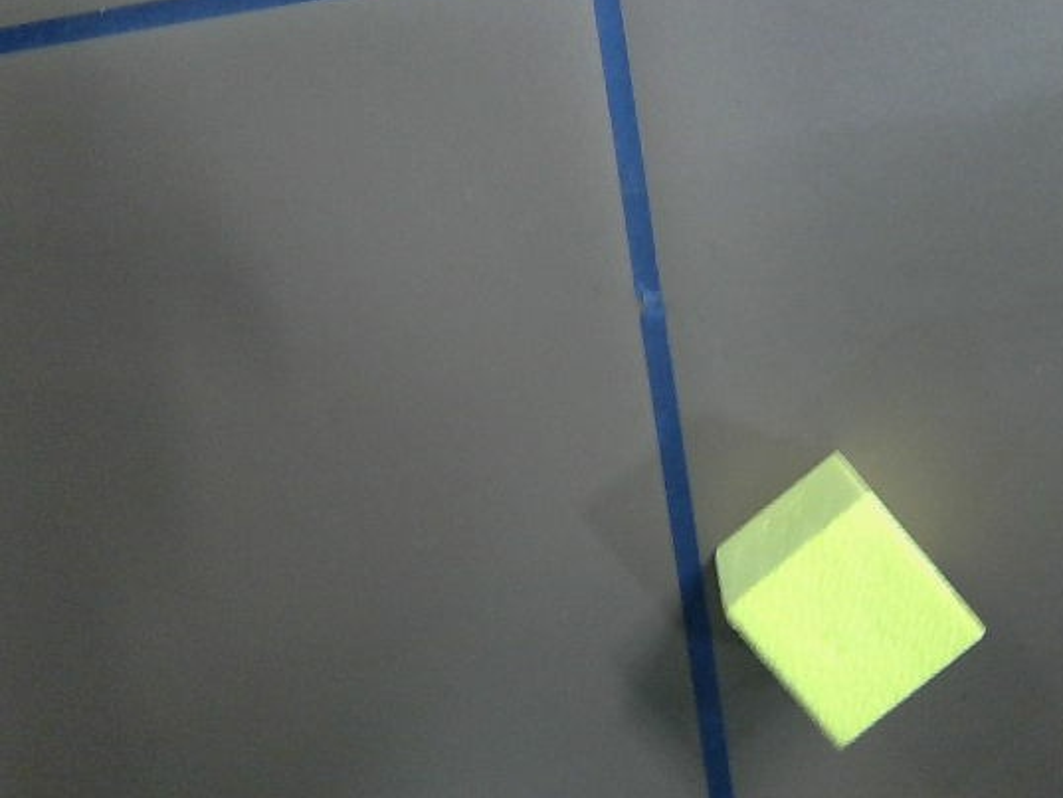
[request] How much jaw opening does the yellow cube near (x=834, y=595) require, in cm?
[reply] 8.2
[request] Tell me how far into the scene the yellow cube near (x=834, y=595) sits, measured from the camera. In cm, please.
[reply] 29.2
